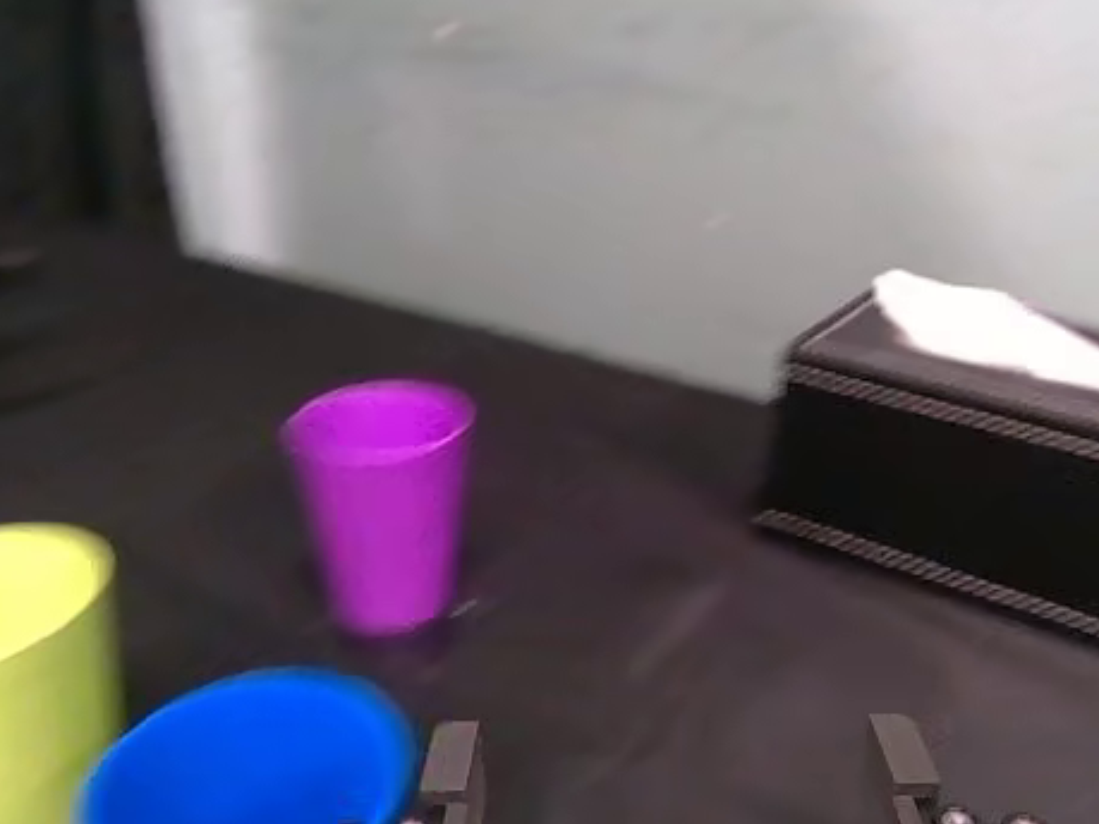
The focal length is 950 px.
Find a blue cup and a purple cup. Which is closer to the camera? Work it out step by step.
Blue cup: pixel (209, 810), depth ≈ 22.3 cm
Purple cup: pixel (374, 434), depth ≈ 38.3 cm
Compare the depths: 22.3 < 38.3
Closer to the camera: blue cup
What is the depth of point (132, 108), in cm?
101.0
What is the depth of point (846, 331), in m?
0.426
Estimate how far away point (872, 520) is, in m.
0.410
